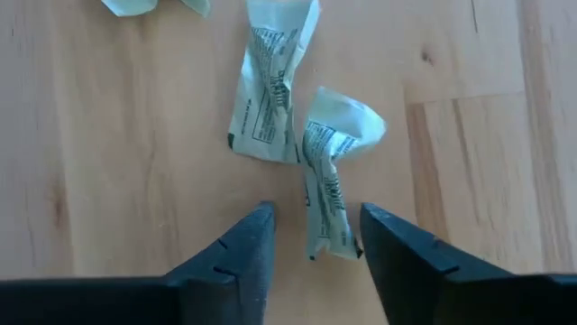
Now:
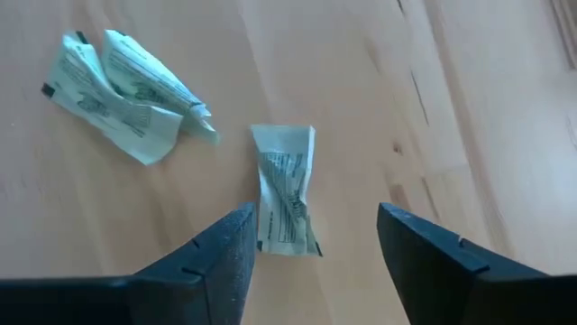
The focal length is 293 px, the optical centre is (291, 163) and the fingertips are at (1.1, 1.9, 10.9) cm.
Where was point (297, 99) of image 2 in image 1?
out of view
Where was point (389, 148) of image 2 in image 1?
[416, 53]
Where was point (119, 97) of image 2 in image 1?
out of view
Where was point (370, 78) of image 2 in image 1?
out of view
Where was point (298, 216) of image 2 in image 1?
[279, 104]
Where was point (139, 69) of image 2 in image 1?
out of view
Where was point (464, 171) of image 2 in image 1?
[517, 99]
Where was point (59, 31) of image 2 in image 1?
out of view
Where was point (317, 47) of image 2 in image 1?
out of view
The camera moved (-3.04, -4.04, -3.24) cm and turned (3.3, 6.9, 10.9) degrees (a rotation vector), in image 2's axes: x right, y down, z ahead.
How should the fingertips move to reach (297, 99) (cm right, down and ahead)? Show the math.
In image 1: out of view, so can't triangulate
Depth by eye ≈ 13.7 cm
Right of the camera = (x − centre x) × depth / focal length = (297 − 291) × 13.7 / 293 = 0.3 cm
Down from the camera = (y − centre y) × depth / focal length = (99 − 163) × 13.7 / 293 = -3.0 cm
Offset = (right, down, depth) − fingertips = (0.3, -3.0, 13.7) − (1.1, 1.9, 10.9) = (-0.8, -4.9, 2.8) cm
Between the fingers? no
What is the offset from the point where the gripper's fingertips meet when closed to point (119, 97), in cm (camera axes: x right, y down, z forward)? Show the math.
In image 1: out of view, so can't triangulate
Depth by eye ≈ 11.9 cm
Right of the camera = (x − centre x) × depth / focal length = (119 − 291) × 11.9 / 293 = -7.0 cm
Down from the camera = (y − centre y) × depth / focal length = (97 − 163) × 11.9 / 293 = -2.7 cm
Offset = (right, down, depth) − fingertips = (-7.0, -2.7, 11.9) − (1.1, 1.9, 10.9) = (-8.1, -4.6, 1.0) cm
Between the fingers? no
